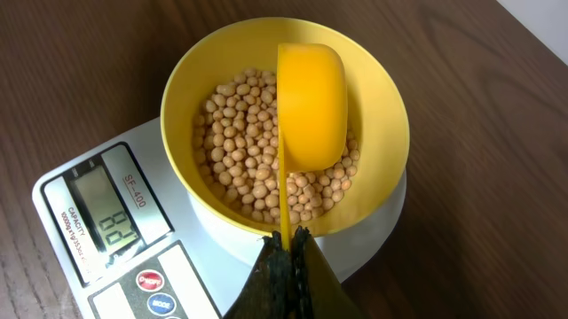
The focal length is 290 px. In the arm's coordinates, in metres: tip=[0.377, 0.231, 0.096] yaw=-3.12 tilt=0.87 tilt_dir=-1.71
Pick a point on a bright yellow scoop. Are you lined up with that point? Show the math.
Bright yellow scoop: pixel (311, 106)
Going straight down, the gripper lands at: (280, 263)
Error right in the picture ≈ 0.010 m
Error up in the picture ≈ 0.061 m
Picture right, in the arm's axes = (cos(yaw), sin(yaw)) = (cos(-3.12), sin(-3.12)) = (-1.000, -0.022)
Picture up, in the arm's axes = (-sin(yaw), cos(yaw)) = (0.022, -1.000)
Move = error right × picture right + error up × picture up = 0.010 × (-1.000, -0.022) + 0.061 × (0.022, -1.000) = (-0.009, -0.061) m
New position = tip + move = (0.377, 0.231) + (-0.009, -0.061) = (0.368, 0.170) m
Distance to move = √((-0.009)² + (-0.061)²) = 0.062 m
Lined up (within 0.02 m)? 0.062 ≥ 0.02, so no
